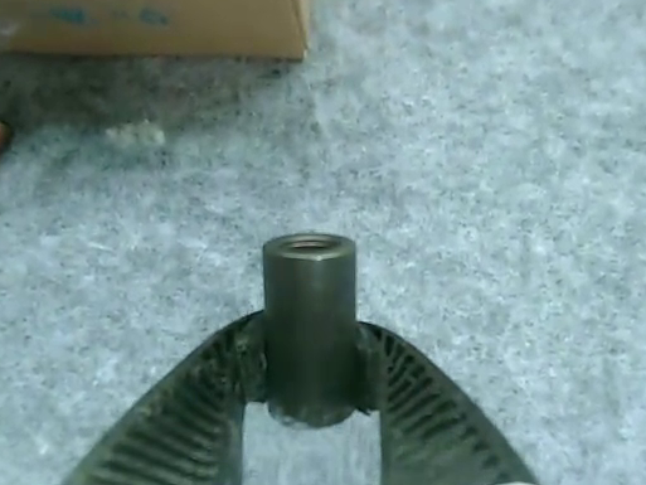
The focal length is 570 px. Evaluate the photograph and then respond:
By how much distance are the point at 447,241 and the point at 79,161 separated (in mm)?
112

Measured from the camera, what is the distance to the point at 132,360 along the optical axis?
0.17m

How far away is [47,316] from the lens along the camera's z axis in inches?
6.67

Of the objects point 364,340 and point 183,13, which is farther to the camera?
point 183,13

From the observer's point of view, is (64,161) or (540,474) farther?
(64,161)

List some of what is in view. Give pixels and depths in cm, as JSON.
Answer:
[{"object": "upright dark sleeve", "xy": [310, 319], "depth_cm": 11.0}]

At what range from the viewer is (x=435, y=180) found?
6.51 inches

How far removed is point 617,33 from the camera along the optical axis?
0.17m

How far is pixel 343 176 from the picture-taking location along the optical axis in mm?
168

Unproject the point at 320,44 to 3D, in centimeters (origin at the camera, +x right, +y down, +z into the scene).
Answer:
(-0.1, -6.1, 17.3)

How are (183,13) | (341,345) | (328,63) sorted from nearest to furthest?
(341,345), (183,13), (328,63)

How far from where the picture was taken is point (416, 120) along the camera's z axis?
168 millimetres

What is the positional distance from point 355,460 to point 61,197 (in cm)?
11.5

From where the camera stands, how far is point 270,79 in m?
0.17

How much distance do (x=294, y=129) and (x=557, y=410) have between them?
109 millimetres

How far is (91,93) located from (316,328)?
0.12 meters

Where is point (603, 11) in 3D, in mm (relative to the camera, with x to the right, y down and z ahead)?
(86, -70, 168)

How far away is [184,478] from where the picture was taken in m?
0.08
